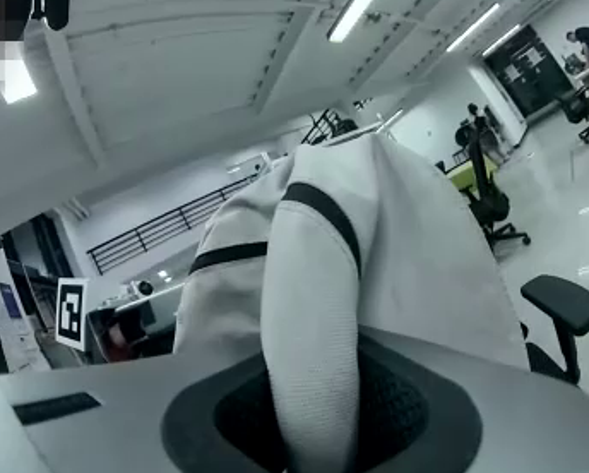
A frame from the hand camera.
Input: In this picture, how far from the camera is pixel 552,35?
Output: 2.73 m.
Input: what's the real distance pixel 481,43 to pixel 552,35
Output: 1.61 m.
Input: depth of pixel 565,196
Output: 1.75 m.
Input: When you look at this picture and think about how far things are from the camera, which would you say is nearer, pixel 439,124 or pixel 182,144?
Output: Pixel 182,144.
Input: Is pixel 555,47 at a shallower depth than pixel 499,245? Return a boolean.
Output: False
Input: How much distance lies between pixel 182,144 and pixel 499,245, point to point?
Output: 3.58 m.
